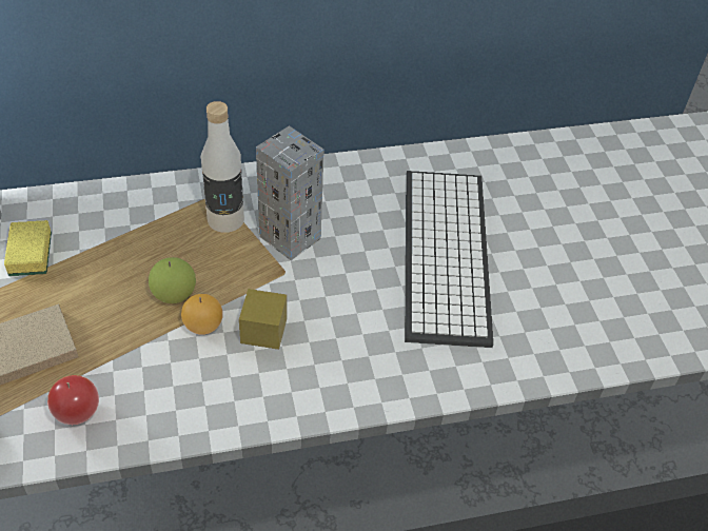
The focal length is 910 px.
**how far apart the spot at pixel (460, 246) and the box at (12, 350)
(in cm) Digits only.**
69

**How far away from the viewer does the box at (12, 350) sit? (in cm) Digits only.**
128

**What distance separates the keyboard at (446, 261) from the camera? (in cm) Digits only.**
143

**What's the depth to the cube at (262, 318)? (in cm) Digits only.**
129

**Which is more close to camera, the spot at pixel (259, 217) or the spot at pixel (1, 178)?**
spot at pixel (259, 217)

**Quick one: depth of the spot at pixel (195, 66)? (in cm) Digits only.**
164

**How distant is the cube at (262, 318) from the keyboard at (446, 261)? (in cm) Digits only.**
32

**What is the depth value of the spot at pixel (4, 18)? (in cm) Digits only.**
149

